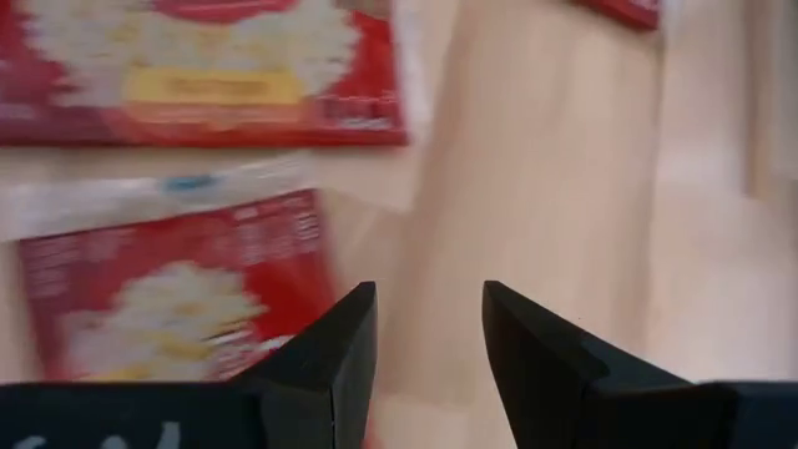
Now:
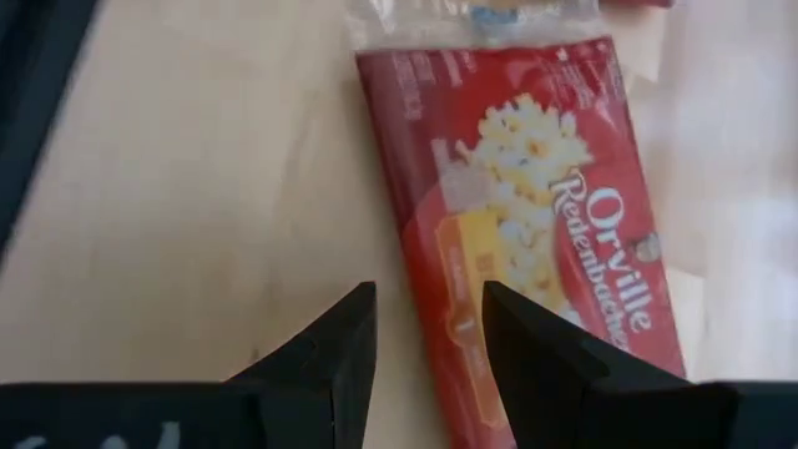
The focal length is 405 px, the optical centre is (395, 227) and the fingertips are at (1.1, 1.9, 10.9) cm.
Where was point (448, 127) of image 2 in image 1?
[85, 300]
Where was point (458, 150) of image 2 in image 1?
[92, 320]
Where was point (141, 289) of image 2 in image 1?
out of view
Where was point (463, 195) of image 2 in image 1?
[93, 359]
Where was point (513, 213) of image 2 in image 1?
[153, 370]
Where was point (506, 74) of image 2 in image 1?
[166, 242]
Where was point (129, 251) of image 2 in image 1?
out of view
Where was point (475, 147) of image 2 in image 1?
[114, 315]
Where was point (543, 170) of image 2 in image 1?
[194, 327]
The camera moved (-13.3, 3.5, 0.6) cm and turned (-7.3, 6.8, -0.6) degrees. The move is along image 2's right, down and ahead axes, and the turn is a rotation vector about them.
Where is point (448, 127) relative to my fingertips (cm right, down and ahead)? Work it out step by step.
In image 1: (85, 300)
Lens distortion: small
Without the rotation = (85, 300) rotated by (7.3, -6.8, 0.6) degrees = (6, 249)
Disparity in x = 6 - 448 = -442 px
Pixels from centre = 6 - 395 = -389 px
Depth = (focal length * move right - pixels from centre * move ahead) / disparity = (405 * (-13.3) - (-389) * 0.6) / (-442) = (-5386.5 - (-233.4)) / (-442) = -5153.1 / (-442) = 11.7 cm
Right of the camera = (x - centre x) * depth / focal length = (448 - 395) * 11.7 / 405 = 1.5 cm
Down from the camera = (y - centre y) * depth / focal length = (127 - 227) * 11.7 / 405 = -2.9 cm
Offset = (right, down, depth) - fingertips = (1.5, -2.9, 11.7) - (1.1, 1.9, 10.9) = (0.4, -4.8, 0.8) cm
Between the fingers? no
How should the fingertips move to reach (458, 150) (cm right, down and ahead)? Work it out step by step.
In image 1: (92, 320)
Lens distortion: small
Without the rotation = (92, 320) rotated by (7.3, -6.8, 0.6) degrees = (17, 270)
Disparity in x = 17 - 458 = -441 px
Pixels from centre = 17 - 395 = -378 px
Depth = (focal length * move right - pixels from centre * move ahead) / disparity = (405 * (-13.3) - (-378) * 0.6) / (-441) = (-5386.5 - (-226.8)) / (-441) = -5159.7 / (-441) = 11.7 cm
Right of the camera = (x - centre x) * depth / focal length = (458 - 395) * 11.7 / 405 = 1.8 cm
Down from the camera = (y - centre y) * depth / focal length = (150 - 227) * 11.7 / 405 = -2.2 cm
Offset = (right, down, depth) - fingertips = (1.8, -2.2, 11.7) - (1.1, 1.9, 10.9) = (0.7, -4.1, 0.8) cm
Between the fingers? no
